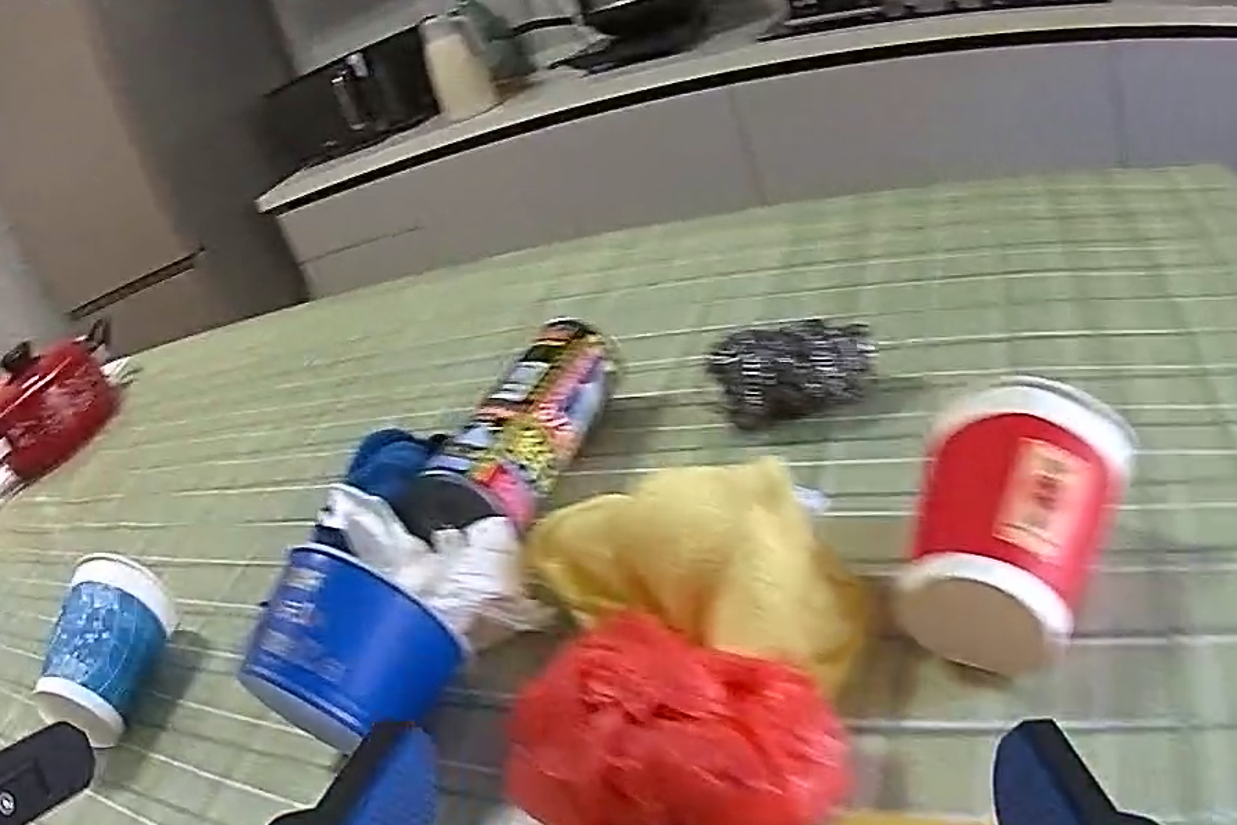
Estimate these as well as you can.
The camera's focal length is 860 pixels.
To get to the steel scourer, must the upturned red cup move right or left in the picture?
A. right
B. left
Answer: B. left
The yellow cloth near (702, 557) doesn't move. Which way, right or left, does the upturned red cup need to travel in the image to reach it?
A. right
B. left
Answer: B. left
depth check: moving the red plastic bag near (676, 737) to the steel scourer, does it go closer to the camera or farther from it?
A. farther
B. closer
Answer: A. farther
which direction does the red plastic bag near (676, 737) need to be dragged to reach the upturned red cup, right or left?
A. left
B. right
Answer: B. right
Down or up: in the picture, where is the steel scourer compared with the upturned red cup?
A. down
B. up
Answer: B. up
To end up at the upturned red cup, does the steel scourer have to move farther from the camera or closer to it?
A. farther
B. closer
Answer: B. closer
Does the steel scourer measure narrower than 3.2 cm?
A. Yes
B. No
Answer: B. No
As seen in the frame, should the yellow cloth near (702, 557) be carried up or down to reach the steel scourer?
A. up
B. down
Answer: A. up
